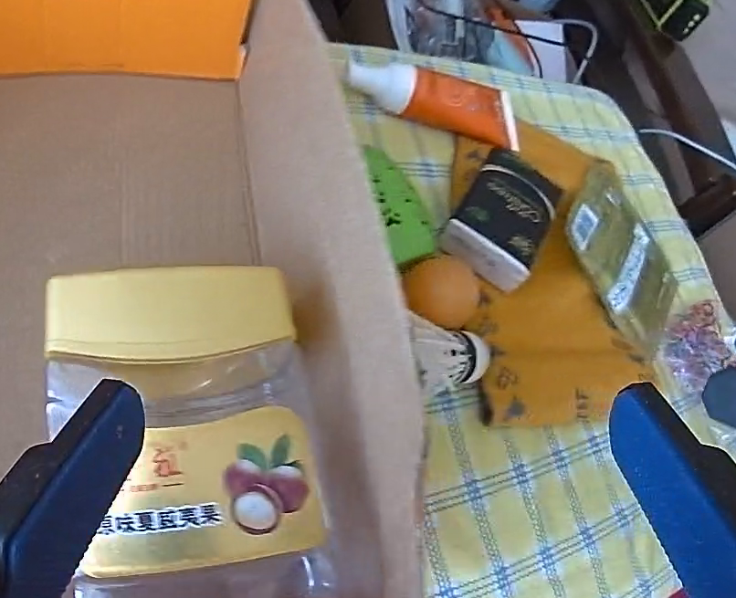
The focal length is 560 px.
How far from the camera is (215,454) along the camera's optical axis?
0.163 meters

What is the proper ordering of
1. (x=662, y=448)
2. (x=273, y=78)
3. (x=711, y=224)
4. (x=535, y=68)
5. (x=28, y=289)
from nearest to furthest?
(x=662, y=448), (x=28, y=289), (x=273, y=78), (x=711, y=224), (x=535, y=68)

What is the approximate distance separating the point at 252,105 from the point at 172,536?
215 mm

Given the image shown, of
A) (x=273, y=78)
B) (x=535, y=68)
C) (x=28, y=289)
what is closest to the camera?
(x=28, y=289)

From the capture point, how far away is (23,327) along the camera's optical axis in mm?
210

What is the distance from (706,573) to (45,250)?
26.1cm

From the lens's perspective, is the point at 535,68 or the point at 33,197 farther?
the point at 535,68

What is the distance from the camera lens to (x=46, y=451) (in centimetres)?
8.1

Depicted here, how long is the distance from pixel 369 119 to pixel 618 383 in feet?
0.720

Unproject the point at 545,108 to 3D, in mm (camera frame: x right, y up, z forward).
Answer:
(145, 152, 422)

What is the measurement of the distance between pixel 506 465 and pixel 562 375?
0.057 meters

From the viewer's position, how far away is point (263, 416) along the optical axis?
175mm

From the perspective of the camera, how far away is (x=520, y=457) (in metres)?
0.278

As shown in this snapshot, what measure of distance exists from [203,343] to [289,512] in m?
0.060

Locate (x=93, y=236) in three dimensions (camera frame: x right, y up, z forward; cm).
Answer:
(-12.7, 2.6, 23.8)

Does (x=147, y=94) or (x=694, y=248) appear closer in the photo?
(x=147, y=94)

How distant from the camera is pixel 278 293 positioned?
0.640 feet

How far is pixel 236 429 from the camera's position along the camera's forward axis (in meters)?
0.169

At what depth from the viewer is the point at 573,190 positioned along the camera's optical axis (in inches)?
13.70

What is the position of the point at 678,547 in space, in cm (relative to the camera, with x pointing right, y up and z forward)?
(5.1, -4.3, 7.7)

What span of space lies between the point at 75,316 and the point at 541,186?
259mm

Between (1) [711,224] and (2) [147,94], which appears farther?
(1) [711,224]

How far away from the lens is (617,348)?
31.9 cm
